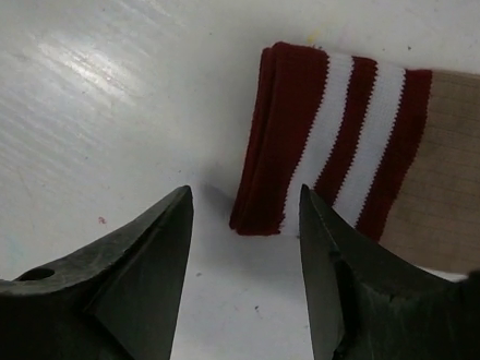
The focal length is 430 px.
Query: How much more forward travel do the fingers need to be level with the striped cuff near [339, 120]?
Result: Something like 0.9 inches.
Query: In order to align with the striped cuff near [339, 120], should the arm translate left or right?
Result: Easy: right.
